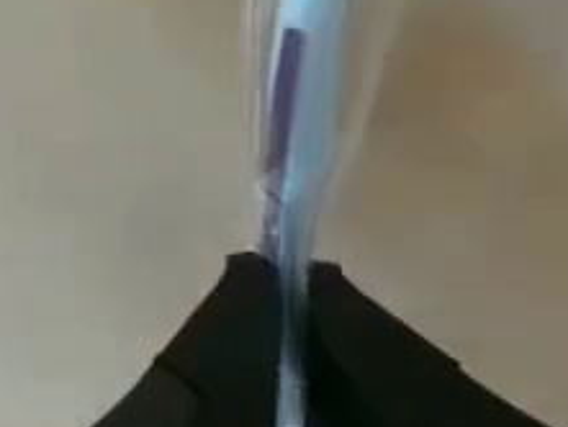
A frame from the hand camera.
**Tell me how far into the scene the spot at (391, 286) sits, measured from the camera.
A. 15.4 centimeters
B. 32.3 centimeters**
A

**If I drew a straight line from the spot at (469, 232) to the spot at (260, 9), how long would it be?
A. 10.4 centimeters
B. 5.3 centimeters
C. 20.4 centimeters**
B

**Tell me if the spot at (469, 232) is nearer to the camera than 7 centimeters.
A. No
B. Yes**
A

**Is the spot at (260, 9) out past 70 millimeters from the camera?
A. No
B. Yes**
B

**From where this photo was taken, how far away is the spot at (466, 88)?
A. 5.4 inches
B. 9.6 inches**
A

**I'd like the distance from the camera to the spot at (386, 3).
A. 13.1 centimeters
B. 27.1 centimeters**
A

